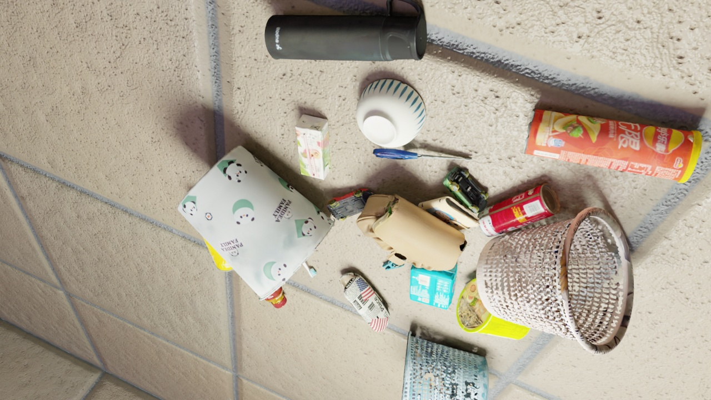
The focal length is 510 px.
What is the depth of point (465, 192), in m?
0.876
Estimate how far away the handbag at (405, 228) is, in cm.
96.4
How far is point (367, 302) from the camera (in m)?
1.183
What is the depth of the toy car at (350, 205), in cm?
103.8
